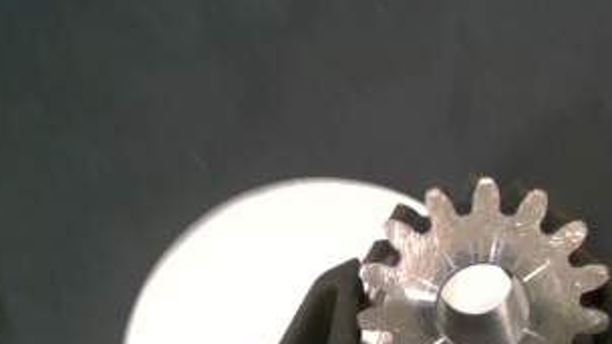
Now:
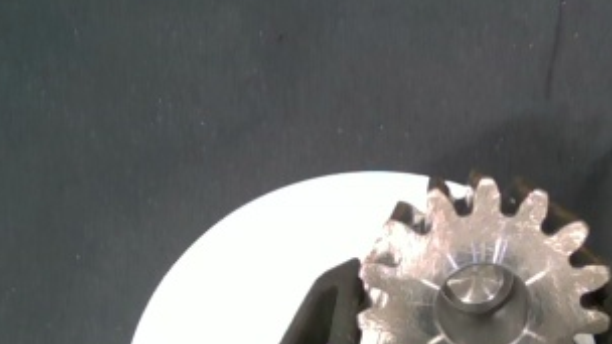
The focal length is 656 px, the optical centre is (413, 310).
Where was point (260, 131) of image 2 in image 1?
[239, 161]
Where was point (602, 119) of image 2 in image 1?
[501, 144]
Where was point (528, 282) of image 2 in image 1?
moved
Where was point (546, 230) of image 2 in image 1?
on the gripper
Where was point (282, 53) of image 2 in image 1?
[256, 100]
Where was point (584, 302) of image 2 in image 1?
on the gripper
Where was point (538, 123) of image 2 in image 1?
[452, 149]
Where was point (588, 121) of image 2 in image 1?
[490, 146]
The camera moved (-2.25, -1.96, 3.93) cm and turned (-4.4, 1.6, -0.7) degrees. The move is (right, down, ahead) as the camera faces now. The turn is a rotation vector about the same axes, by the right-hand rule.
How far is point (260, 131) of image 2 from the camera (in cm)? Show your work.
Same point in image 1: (239, 161)
Lens distortion: small
Corrected for the turn = (239, 161) rotated by (4.4, -1.6, 0.7) degrees = (218, 103)
Parallax in x = 218 - 260 = -42 px
Pixels from centre = 218 - 413 = -195 px
Depth = (focal length · move right - pixels from centre · move ahead) / parallax = (656 · (-2.25) - (-195) · 3.93) / (-42) = (-1476 - (-766.35)) / (-42) = -709.65 / (-42) = 16.9 cm
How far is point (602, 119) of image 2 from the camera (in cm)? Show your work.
Same point in image 1: (501, 144)
Lens distortion: small
Corrected for the turn = (501, 144) rotated by (4.4, -1.6, 0.7) degrees = (487, 91)
Parallax in x = 487 - 602 = -115 px
Pixels from centre = 487 - 413 = 74 px
Depth = (focal length · move right - pixels from centre · move ahead) / parallax = (656 · (-2.25) - 74 · 3.93) / (-115) = (-1476 - 290.82) / (-115) = -1766.82 / (-115) = 15.4 cm
